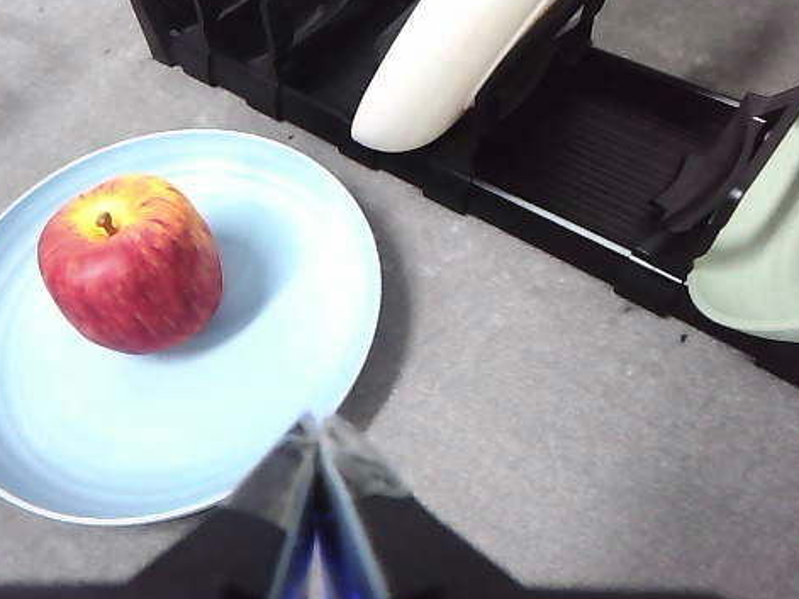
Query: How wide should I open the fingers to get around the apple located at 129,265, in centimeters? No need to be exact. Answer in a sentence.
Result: A grasp on the apple located at 129,265 requires a jaw opening of about 7 centimeters.
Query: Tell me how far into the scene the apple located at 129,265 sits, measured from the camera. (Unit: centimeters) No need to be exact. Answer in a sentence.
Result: The z-distance from the camera to the apple located at 129,265 is 29 centimeters.
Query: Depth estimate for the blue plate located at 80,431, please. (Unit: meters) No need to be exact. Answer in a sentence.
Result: The depth of the blue plate located at 80,431 is 0.33 meters.
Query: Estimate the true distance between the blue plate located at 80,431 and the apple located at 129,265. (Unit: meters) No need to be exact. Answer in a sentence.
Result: The real-world distance between the blue plate located at 80,431 and the apple located at 129,265 is approximately 0.08 meters.
